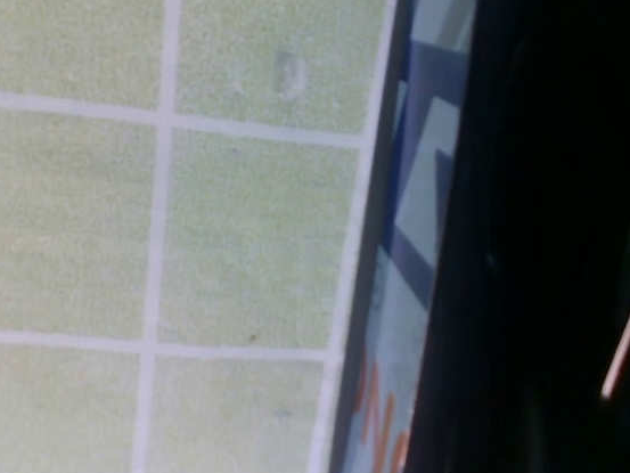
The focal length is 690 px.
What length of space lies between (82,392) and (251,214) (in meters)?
0.052

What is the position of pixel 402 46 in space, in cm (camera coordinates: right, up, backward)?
(1.6, 3.6, -13.0)

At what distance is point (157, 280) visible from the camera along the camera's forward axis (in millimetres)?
139

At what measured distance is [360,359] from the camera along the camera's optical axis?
0.147 meters

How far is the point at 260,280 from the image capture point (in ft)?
0.467

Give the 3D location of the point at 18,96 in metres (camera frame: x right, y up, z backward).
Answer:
(-0.053, 0.025, -0.125)

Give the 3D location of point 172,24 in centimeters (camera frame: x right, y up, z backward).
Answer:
(-2.6, 3.8, -12.5)

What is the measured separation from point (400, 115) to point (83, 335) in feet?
0.253

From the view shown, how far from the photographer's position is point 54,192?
0.429 feet

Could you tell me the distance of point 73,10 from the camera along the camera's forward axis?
12.2 centimetres

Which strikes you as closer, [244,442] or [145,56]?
[145,56]

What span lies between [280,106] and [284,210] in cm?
2.1

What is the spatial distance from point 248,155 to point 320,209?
0.018 meters

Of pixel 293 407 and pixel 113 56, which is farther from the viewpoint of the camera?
pixel 293 407

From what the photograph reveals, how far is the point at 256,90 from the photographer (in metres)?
0.130

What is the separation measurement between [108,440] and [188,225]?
5.1 centimetres

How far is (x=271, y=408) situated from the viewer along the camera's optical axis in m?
0.152

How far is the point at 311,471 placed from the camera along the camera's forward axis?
0.159 metres

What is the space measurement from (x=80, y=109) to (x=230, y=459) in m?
0.082

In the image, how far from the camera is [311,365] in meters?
0.150
